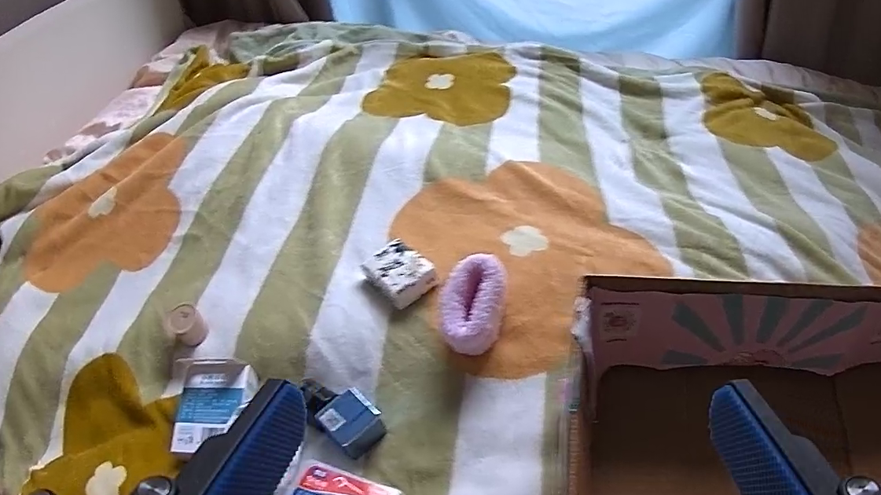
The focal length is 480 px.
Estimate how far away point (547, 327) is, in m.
0.407
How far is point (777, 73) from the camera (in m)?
0.851
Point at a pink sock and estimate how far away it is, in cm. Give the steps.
Location: (471, 295)
Opposite edges: (467, 354), (476, 254)
Size in the image = sqrt((476 - 467)**2 + (354 - 254)**2) = 100 px
Real size ~ 8.1 cm
Depth = focal length * real size / size in the image = 480 * 8.1 / 100 = 38.9 cm
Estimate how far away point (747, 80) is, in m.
0.800
